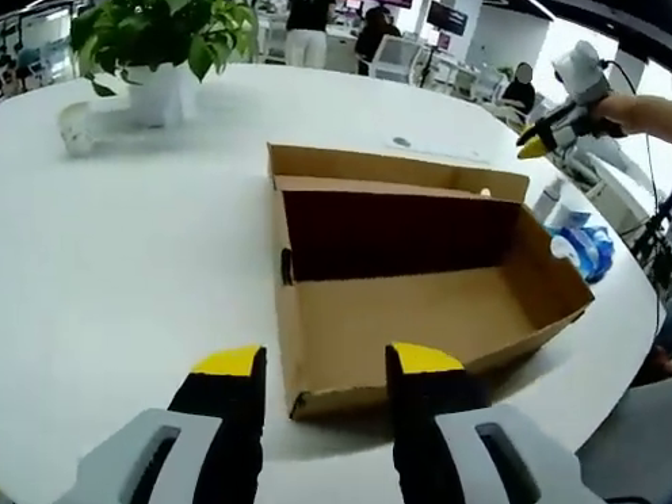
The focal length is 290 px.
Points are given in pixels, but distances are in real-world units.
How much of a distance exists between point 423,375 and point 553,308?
10.65 inches

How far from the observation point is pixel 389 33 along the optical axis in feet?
6.728

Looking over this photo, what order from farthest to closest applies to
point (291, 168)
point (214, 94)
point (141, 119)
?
point (214, 94) > point (141, 119) > point (291, 168)

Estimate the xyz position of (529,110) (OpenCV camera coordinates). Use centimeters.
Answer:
(230.1, -158.0, 249.3)

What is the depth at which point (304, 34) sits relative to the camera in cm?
205.0

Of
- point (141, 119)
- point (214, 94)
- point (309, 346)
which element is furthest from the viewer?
point (214, 94)

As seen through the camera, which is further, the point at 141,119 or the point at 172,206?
the point at 141,119

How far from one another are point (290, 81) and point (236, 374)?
2.709 feet

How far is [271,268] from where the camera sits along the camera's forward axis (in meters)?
0.275

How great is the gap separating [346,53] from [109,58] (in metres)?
2.878

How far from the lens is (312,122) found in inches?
20.72

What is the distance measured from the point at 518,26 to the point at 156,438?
720.5 centimetres

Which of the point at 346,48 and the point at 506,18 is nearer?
the point at 346,48

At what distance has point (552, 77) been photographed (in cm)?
347.9

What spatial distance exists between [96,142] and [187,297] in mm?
401

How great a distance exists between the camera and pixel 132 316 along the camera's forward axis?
0.202 meters

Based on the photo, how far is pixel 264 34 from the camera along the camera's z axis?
2354 millimetres

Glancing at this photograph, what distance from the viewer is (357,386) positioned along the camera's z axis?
125mm

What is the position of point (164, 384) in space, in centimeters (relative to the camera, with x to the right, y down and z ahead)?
(-13.0, 10.6, 17.6)

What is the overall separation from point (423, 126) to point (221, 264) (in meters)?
0.600

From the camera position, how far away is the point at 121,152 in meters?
0.350

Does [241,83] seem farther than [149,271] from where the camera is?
Yes

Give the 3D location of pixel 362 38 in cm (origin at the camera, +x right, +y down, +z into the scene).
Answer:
(26.9, -200.9, 216.3)
